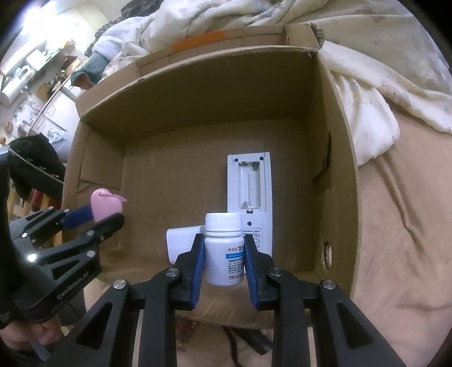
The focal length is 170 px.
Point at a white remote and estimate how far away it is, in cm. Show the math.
Pixel: (250, 195)
Edges: (227, 203), (272, 203)
Apparent size = 272 − 227 = 45 px
Real size ≈ 4.4 cm
Distance from the camera = focal length × real size ÷ apparent size = 170 × 4.4 ÷ 45 = 16.6 cm
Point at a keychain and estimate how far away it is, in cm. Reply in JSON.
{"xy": [106, 206], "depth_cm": 15.3}
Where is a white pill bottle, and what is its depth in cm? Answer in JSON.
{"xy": [223, 248], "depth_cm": 10.4}
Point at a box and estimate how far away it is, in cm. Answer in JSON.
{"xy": [339, 169], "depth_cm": 9.2}
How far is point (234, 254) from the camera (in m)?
0.104
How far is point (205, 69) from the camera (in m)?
0.118
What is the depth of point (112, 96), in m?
0.137
